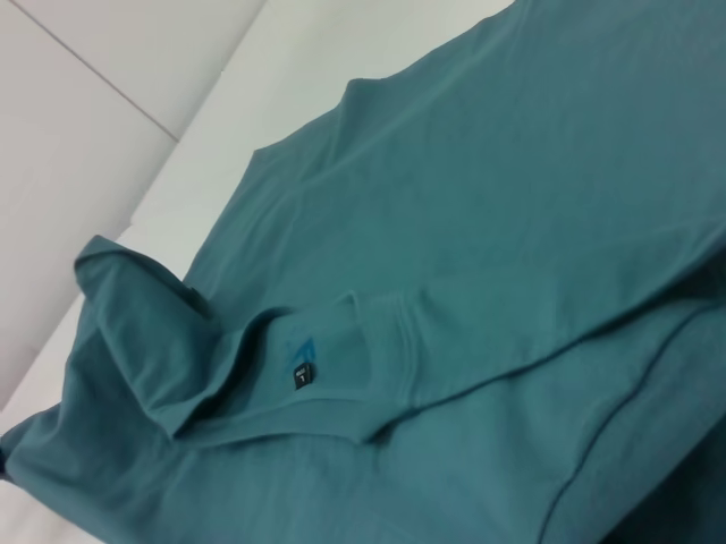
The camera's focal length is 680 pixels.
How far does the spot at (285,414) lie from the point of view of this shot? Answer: About 373 mm from the camera.
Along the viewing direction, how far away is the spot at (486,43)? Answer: Somewhere near 486 mm.
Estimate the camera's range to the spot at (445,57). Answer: 524 mm.
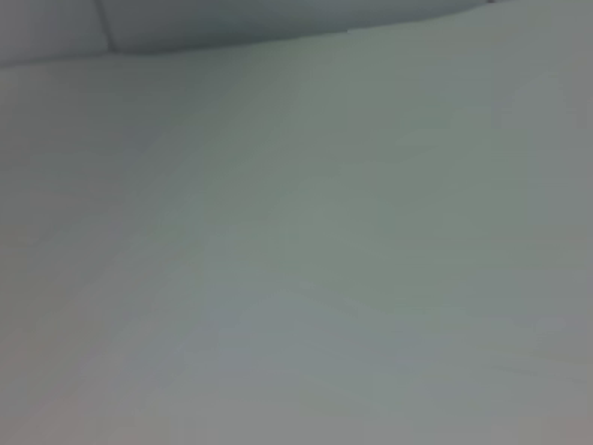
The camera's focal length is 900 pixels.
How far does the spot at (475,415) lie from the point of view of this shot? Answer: About 379 mm from the camera.
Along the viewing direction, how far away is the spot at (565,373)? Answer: Somewhere near 394 mm.
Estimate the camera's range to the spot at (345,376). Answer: 421 mm.
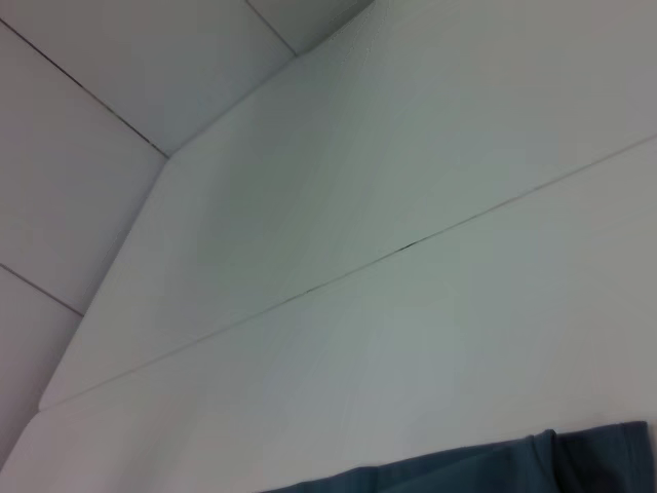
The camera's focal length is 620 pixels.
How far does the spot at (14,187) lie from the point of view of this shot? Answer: About 1065 mm from the camera.
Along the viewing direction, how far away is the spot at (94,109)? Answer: Somewhere near 1221 mm.
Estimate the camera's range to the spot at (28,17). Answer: 1121 mm.
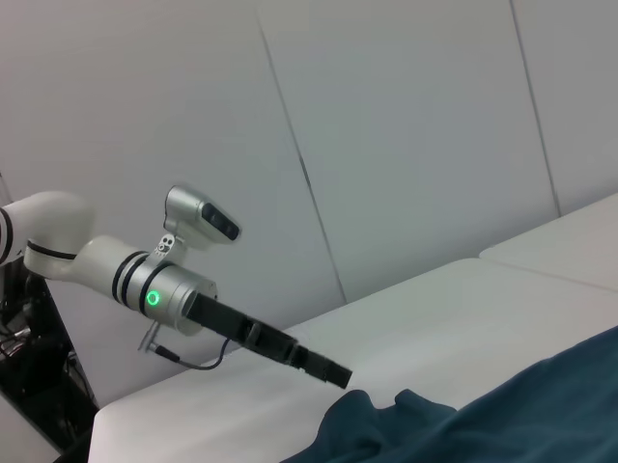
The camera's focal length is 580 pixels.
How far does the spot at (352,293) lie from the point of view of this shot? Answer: About 946 mm from the camera.
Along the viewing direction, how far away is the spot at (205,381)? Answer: Somewhere near 775 mm.
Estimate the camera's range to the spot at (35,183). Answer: 794 mm.
